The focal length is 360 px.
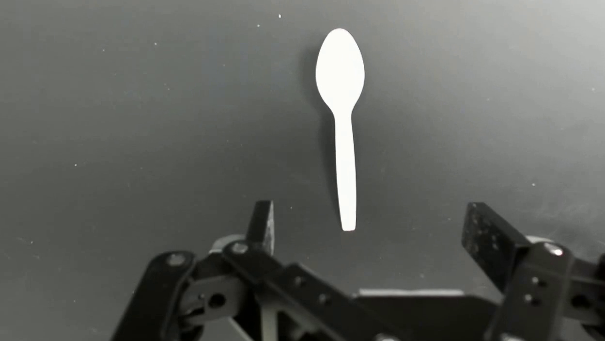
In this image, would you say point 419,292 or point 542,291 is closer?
point 542,291

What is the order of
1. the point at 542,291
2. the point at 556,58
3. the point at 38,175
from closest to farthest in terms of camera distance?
the point at 542,291 → the point at 556,58 → the point at 38,175

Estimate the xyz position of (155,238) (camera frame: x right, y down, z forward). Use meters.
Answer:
(-0.119, 0.055, 0.289)

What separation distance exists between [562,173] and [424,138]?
0.108 meters

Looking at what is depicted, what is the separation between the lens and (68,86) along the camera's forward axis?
252mm

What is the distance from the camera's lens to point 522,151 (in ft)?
0.852

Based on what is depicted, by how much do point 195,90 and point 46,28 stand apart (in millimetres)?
104

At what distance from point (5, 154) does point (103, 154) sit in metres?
0.074

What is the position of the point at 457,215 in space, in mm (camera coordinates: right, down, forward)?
(121, 35, 277)

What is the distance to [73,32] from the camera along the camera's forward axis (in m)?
0.242

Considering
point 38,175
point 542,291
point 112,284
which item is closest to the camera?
point 542,291

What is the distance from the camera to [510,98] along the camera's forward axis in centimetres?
24.9

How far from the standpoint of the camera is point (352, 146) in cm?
25.9

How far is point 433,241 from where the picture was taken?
0.284 metres

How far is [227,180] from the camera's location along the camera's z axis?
272 mm

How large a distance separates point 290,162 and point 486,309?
19.0cm

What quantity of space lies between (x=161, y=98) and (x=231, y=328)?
20.5cm

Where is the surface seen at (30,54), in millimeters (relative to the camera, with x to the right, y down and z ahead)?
(-187, -80, 246)

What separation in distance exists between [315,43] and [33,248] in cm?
27.9

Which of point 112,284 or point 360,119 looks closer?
point 360,119

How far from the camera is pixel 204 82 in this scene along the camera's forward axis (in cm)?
25.0

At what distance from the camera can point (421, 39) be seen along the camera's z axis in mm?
238

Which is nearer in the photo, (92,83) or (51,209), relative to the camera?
(92,83)
